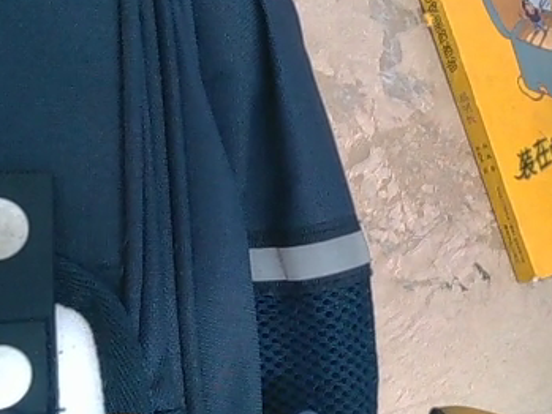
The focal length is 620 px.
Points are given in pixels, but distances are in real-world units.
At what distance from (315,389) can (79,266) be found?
82mm

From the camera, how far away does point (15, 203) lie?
0.456 ft

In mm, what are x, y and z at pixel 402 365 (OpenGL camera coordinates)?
(54, -67, -260)

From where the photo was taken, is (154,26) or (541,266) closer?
(154,26)

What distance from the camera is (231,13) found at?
0.591 feet

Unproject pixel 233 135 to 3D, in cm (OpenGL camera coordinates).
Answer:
(-1.2, 2.1, -17.9)

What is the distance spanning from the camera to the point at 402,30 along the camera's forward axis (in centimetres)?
30.5

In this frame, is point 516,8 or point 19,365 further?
point 516,8

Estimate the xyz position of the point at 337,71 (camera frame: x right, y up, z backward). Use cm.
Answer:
(2.8, 6.1, -27.8)

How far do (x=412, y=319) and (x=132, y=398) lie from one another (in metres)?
0.156

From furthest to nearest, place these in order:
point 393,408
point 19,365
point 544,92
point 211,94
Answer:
point 544,92 > point 393,408 > point 211,94 > point 19,365

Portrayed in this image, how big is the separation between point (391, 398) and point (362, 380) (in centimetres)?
7.3

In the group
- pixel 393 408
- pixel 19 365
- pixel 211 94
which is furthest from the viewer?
pixel 393 408

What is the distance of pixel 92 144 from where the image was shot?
0.488 ft

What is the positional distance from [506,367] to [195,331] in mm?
189

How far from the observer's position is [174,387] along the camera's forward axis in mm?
154

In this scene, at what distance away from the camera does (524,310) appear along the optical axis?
30.5cm

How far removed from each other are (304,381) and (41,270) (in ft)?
0.279

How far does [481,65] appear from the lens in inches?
12.18

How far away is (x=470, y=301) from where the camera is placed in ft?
0.945

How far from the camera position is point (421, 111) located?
0.982ft

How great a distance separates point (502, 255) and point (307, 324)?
0.161m

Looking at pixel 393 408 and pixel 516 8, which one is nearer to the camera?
pixel 393 408
